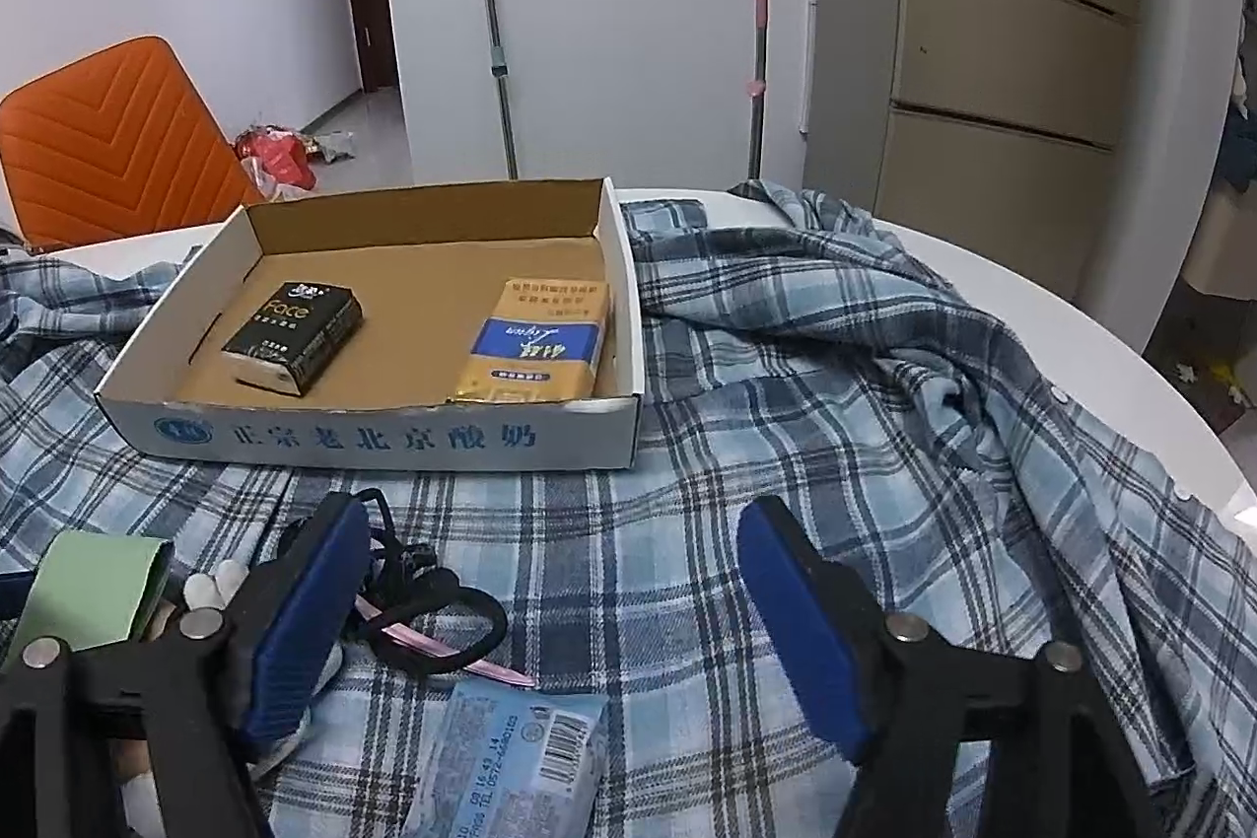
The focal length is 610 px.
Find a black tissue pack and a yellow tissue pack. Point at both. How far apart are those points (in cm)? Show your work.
Black tissue pack: at (299, 330), depth: about 28.1 cm
Yellow tissue pack: at (539, 338), depth: about 26.9 cm
Offset in the image plane: about 11.9 cm
Depth offset = 28.1 - 26.9 = 1.2 cm
Straight-line distance = sqrt(offset in the image plane^2 + depth offset^2) = sqrt(11.9^2 + 1.2^2) = 12.0 cm
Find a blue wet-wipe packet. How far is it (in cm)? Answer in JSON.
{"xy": [502, 808], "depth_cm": 11.3}
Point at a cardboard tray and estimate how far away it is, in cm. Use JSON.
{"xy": [392, 438], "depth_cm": 22.1}
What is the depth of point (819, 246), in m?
0.286
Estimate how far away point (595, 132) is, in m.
1.350
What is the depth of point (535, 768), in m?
0.121
